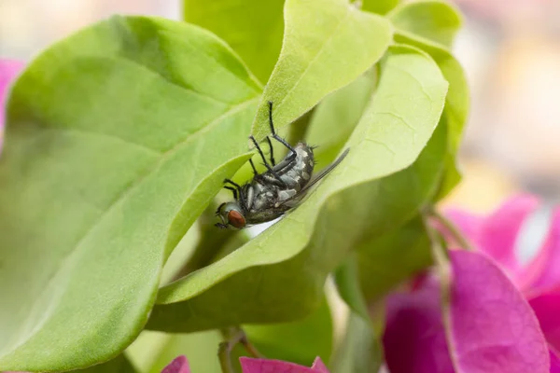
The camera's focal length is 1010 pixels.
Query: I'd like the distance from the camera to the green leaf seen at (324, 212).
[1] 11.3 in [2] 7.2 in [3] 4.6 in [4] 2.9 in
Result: 4
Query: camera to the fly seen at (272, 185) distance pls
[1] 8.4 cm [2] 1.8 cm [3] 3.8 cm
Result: 1
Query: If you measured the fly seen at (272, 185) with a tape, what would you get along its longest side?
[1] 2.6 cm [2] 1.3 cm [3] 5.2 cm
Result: 2
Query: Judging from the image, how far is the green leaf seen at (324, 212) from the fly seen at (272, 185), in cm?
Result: 1.1 cm
